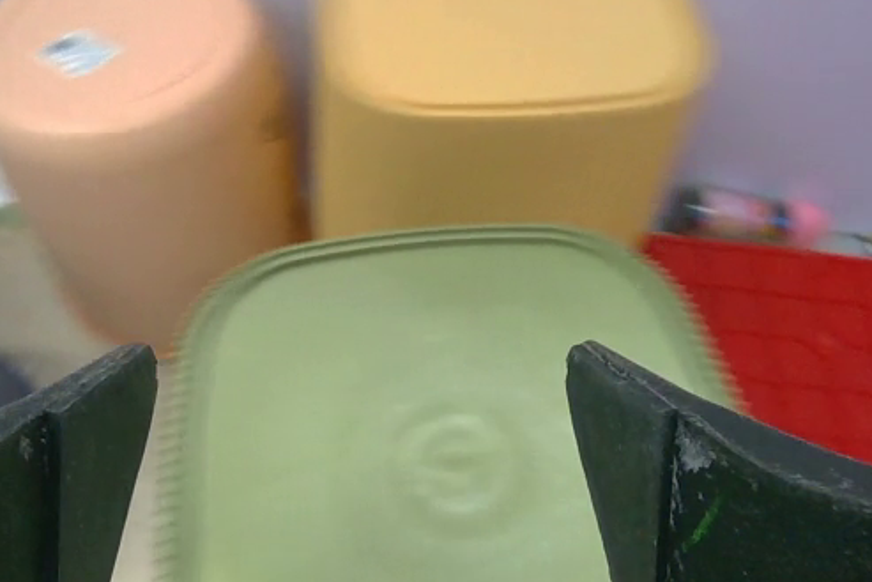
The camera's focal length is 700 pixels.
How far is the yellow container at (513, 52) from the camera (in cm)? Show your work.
True size ≈ 19.7 cm
Edges: (319, 64), (707, 73)
Apparent size = √((707 - 319)² + (73 - 64)²) = 388 px
Depth = focal length · true size / apparent size = 700 · 19.7 / 388 = 35.5 cm
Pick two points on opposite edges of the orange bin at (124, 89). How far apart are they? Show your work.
True size ≈ 20.0 cm
Edges: (21, 207), (280, 68)
Apparent size = √((280 - 21)² + (207 - 68)²) = 294 px
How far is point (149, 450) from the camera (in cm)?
55.0
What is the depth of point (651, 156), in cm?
37.1
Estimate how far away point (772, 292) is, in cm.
54.9
